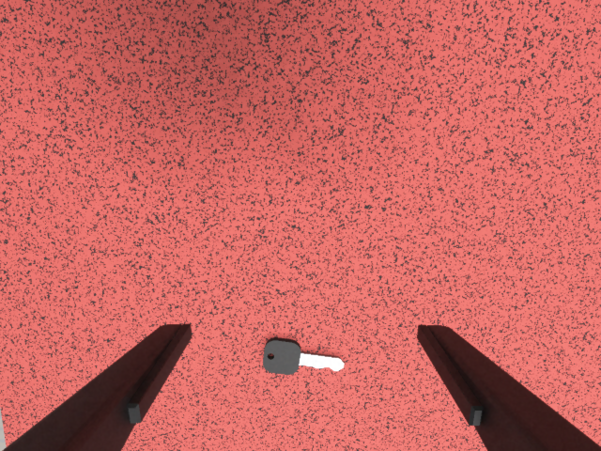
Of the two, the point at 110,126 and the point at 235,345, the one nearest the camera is the point at 110,126.
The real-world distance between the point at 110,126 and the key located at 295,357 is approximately 0.16 m.
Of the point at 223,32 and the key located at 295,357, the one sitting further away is the key located at 295,357.
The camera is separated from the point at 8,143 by 0.16 m.
